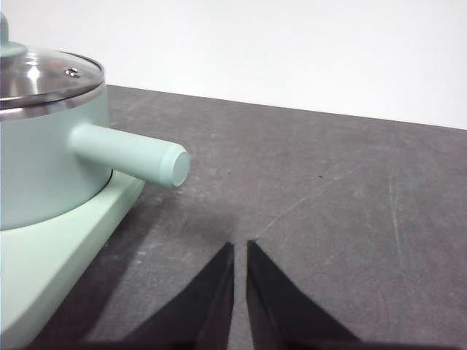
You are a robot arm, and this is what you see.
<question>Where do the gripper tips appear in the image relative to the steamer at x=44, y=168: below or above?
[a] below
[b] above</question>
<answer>a</answer>
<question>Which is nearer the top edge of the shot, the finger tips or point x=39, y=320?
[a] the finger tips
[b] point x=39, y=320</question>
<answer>a</answer>
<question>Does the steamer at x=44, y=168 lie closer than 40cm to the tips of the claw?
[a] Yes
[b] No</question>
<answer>a</answer>
